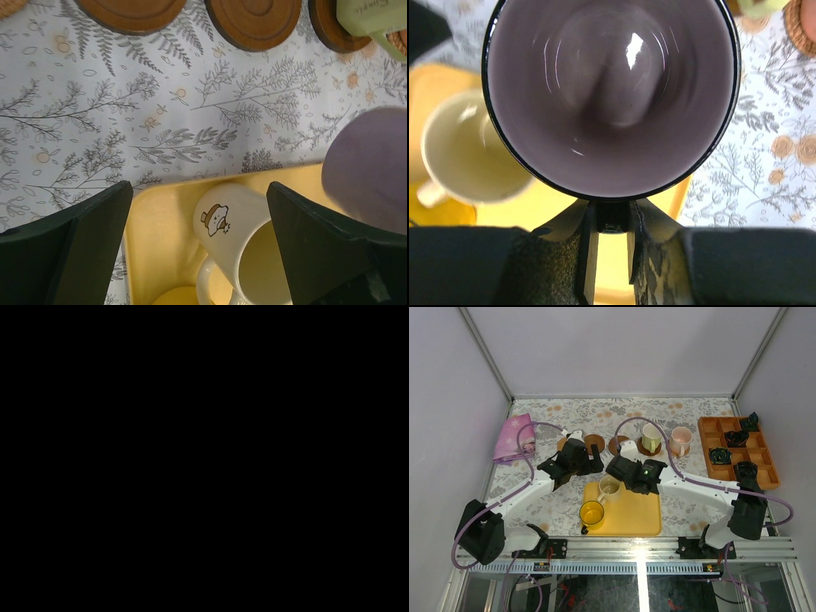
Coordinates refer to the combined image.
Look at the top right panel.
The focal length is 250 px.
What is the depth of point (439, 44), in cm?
12.9
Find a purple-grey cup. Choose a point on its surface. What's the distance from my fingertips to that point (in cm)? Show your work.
Where the fingertips would meet: at (613, 186), depth ~ 14.9 cm
Purple-grey cup: at (611, 95), depth ~ 14.4 cm
Ahead = object depth - fingertip depth = 14.4 - 14.9 = -0.5 cm
Right of the fingertips ~ -0.1 cm
Down from the fingertips ~ -5.3 cm
Straight-line distance = sqrt(ahead**2 + right**2 + down**2) = sqrt((-0.5)**2 + (-0.1)**2 + (-5.3)**2) = 5.3 cm
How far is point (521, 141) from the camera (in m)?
0.098
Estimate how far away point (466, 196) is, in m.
0.172
